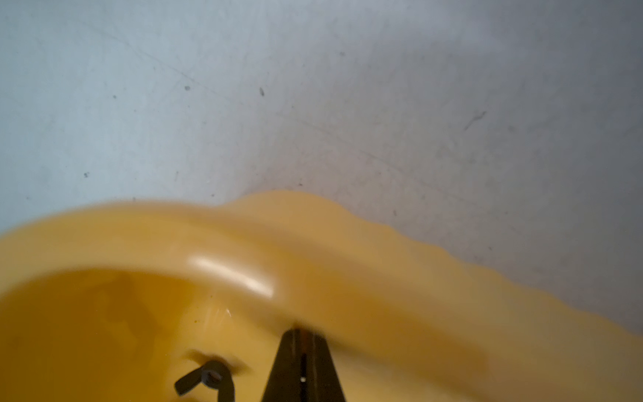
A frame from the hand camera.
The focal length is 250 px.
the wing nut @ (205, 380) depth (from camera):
104 mm
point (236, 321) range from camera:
102 mm
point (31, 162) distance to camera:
96 mm
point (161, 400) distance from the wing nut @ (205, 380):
34 mm
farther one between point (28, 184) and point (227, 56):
point (28, 184)
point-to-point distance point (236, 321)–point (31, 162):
106 mm
